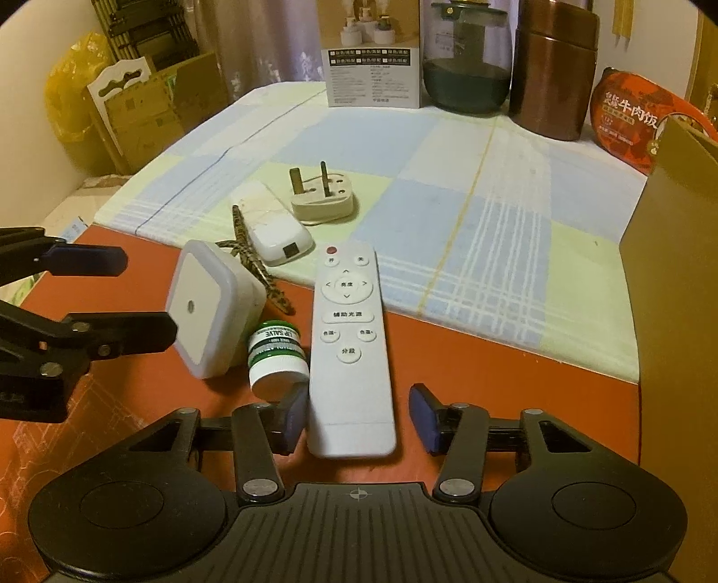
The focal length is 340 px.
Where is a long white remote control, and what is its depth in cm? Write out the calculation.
Pixel: (350, 383)
Opposite edges: (311, 349), (386, 349)
Apparent span = 386 - 311 = 75 px
Physical span ≈ 3.9 cm
Depth = focal length * physical span / apparent span = 340 * 3.9 / 75 = 17.7 cm
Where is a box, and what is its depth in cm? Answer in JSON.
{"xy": [370, 39], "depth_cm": 33.3}
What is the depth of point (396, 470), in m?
0.148
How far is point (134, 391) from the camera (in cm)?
18.4
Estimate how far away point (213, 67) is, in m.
0.865
